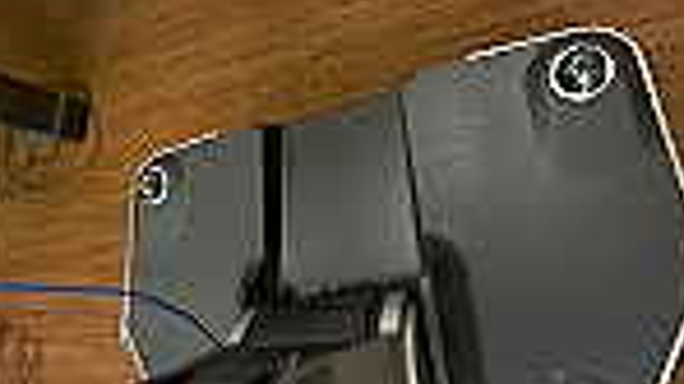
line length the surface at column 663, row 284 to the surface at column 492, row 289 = 14 centimeters
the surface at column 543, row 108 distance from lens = 40 centimeters
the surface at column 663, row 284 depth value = 33 centimeters
